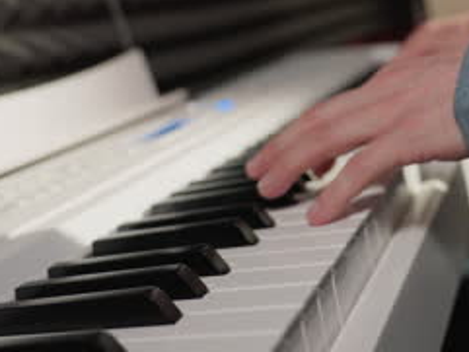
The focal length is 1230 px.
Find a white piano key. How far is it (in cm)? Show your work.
Pixel: (220, 323)
Edges: (115, 331), (296, 314)
Apparent size = sqrt((296 - 115)**2 + (331 - 314)**2) = 182 px
True size ~ 7.3 cm
Depth = focal length * true size / apparent size = 1230 * 7.3 / 182 = 49.3 cm
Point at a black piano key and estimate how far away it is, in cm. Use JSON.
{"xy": [78, 314], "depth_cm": 51.9}
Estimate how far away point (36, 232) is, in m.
0.598
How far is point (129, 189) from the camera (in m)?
0.663
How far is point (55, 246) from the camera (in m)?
0.603
